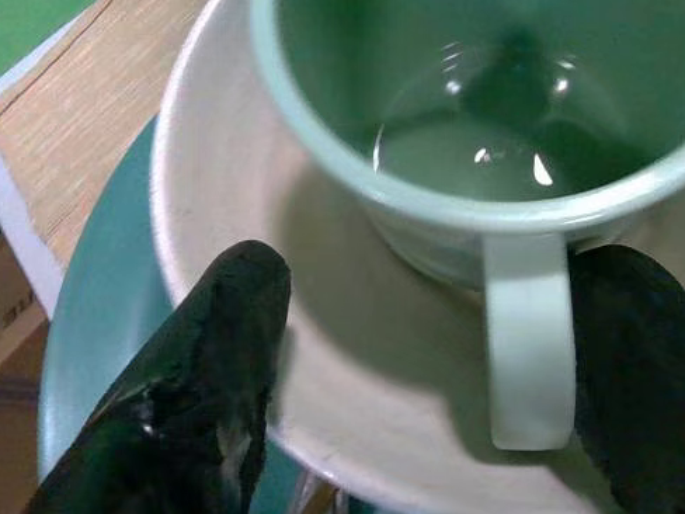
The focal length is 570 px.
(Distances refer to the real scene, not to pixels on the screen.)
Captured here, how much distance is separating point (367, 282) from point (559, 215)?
70mm

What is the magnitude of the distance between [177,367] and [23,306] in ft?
1.649

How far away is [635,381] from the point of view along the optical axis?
7.2 cm

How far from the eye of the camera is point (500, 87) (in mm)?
136

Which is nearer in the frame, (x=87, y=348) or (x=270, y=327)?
(x=270, y=327)

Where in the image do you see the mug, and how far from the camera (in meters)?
(525, 69), 0.134 meters

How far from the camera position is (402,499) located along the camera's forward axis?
87 millimetres

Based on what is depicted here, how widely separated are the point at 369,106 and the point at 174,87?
0.145 ft

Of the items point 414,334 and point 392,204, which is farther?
point 414,334

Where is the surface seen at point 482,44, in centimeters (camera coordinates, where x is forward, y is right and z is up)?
(13.3, 3.4, 5.2)

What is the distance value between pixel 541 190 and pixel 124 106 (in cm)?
18.8

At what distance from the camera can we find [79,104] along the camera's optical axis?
0.259 m

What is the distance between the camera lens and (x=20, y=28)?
268 millimetres

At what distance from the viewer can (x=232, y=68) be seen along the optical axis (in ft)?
0.420

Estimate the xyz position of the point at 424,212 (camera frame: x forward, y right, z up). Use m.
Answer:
(0.075, 0.011, 0.006)

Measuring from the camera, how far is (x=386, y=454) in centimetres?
9.5

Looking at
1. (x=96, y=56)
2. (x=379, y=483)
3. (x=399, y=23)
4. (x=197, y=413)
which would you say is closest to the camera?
(x=197, y=413)

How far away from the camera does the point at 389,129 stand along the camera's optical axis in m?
0.140
